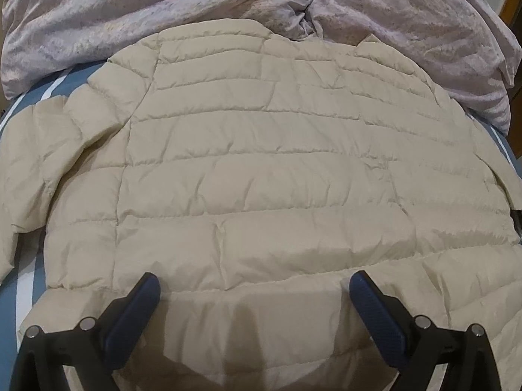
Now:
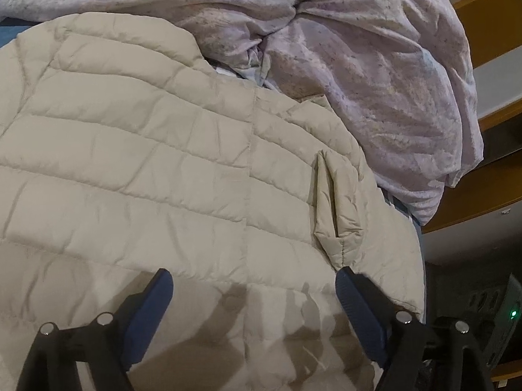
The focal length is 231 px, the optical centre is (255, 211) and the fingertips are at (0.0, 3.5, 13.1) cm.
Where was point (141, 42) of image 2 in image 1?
[224, 32]
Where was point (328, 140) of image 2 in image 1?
[392, 64]
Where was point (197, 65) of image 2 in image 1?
[274, 37]
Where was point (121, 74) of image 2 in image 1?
[226, 50]
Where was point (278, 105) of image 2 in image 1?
[343, 49]
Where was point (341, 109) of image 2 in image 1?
[390, 40]
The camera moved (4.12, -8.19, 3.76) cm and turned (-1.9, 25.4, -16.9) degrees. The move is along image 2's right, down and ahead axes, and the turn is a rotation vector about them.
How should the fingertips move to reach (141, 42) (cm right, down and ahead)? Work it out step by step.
Match in image 1: (224, 32)
Lens distortion: too large to triangulate
Depth by eye: about 14.3 cm
Right of the camera: about -10.0 cm
Down from the camera: about -14.7 cm
From the fingertips = (right, down, depth) - fingertips = (-10.0, -14.7, 14.3) - (0.0, 3.5, 13.1) = (-10.0, -18.2, 1.2) cm
Between the fingers? no
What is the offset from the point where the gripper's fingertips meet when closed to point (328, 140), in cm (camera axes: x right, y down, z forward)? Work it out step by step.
Match in image 1: (392, 64)
Lens distortion: too large to triangulate
Depth by eye: about 27.2 cm
Right of the camera: about 9.1 cm
Down from the camera: about -9.0 cm
From the fingertips = (right, down, depth) - fingertips = (9.1, -9.0, 27.2) - (0.0, 3.5, 13.1) = (9.1, -12.5, 14.1) cm
Between the fingers? no
